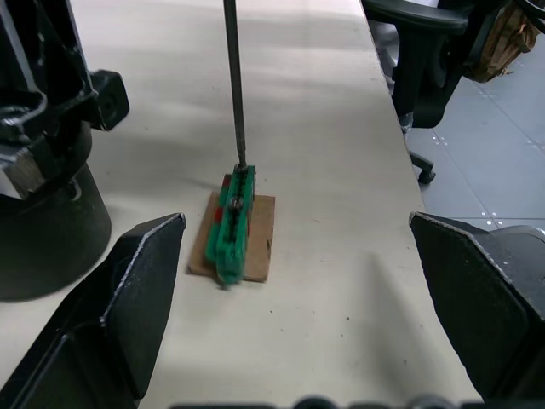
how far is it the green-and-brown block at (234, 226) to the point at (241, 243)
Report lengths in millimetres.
8 millimeters
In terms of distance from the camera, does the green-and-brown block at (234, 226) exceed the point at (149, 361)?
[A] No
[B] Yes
[B] Yes
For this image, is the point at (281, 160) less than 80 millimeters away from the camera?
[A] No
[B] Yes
[A] No
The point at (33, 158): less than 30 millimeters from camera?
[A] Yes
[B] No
[B] No
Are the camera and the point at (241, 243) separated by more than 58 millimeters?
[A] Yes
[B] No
[A] Yes
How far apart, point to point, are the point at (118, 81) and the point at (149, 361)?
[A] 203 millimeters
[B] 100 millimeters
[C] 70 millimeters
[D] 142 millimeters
[C] 70 millimeters
